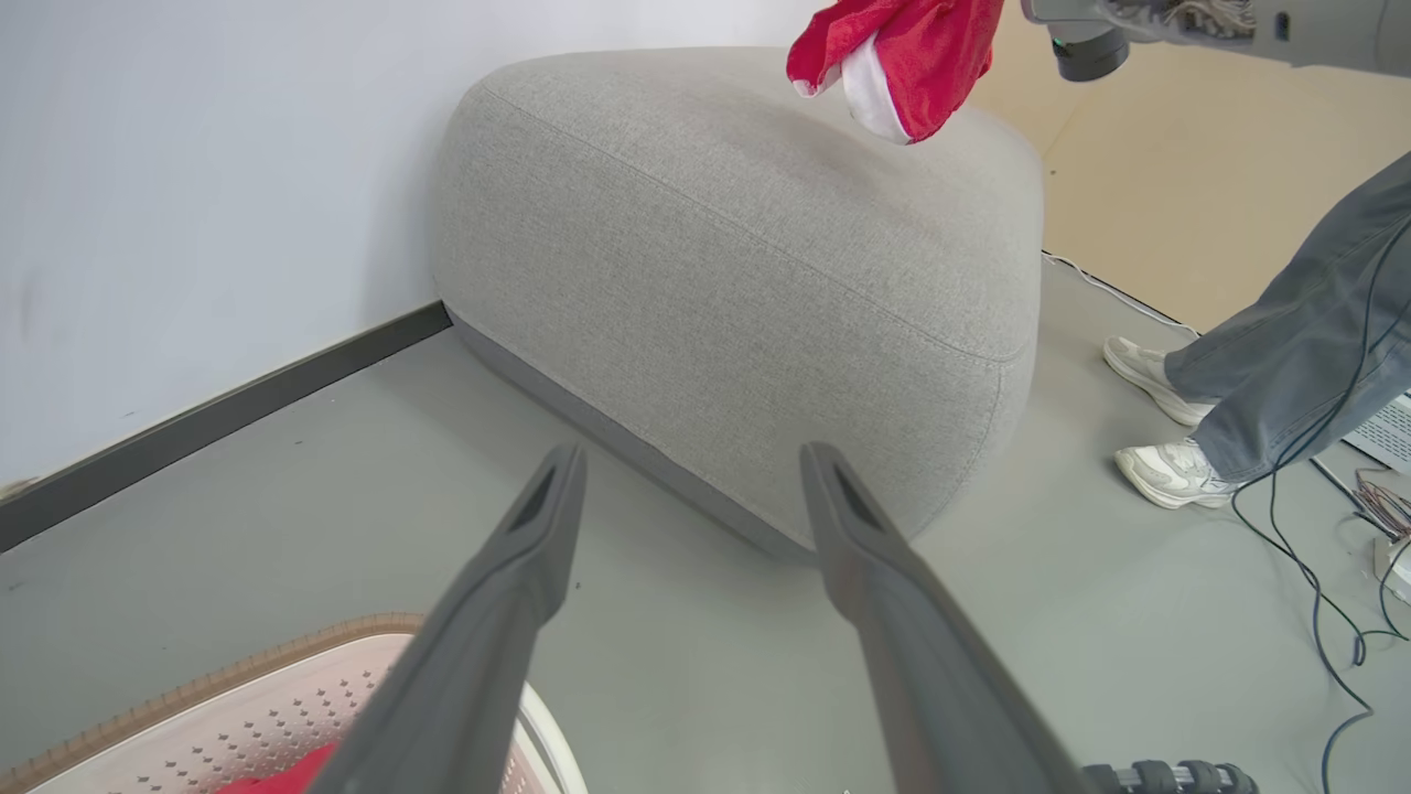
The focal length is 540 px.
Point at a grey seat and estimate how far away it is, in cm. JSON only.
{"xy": [726, 266], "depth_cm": 39.1}
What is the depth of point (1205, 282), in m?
1.409
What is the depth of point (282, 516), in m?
0.461
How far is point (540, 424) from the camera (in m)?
0.622
